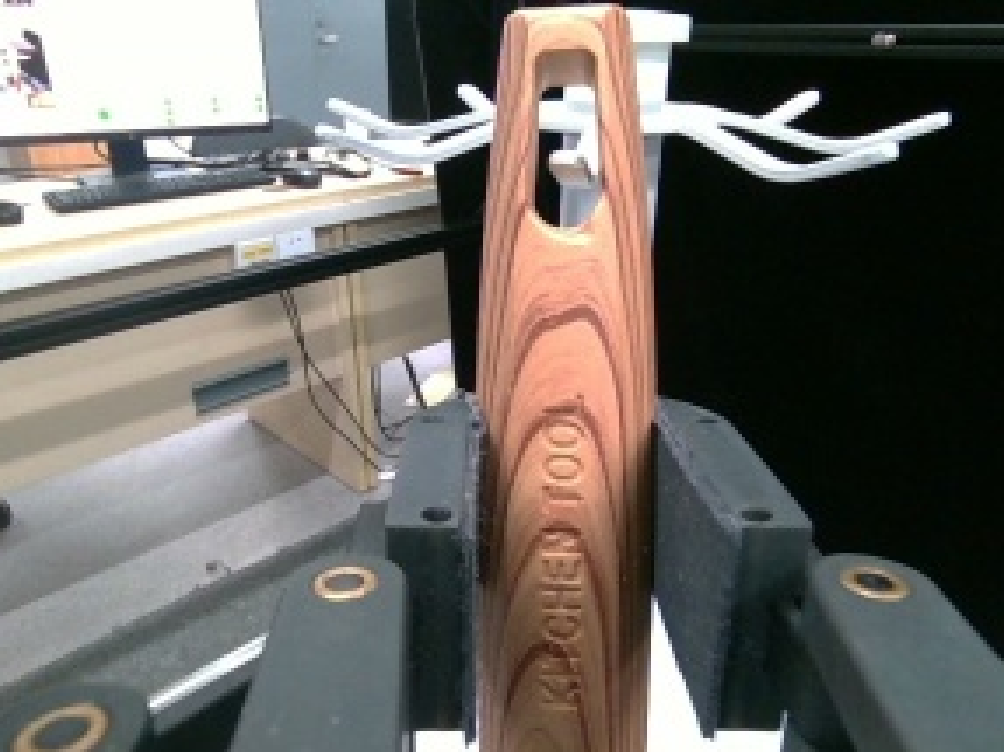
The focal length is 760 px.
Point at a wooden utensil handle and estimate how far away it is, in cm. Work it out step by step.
Position in the image: (568, 386)
Opposite edges: (488, 423), (648, 423)
Apparent size = 648 - 488 = 160 px
Physical size: about 2.1 cm
Distance from the camera = focal length * physical size / apparent size = 760 * 2.1 / 160 = 10.0 cm
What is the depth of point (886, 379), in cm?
102.0
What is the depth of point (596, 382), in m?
0.096
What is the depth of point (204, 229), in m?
1.389
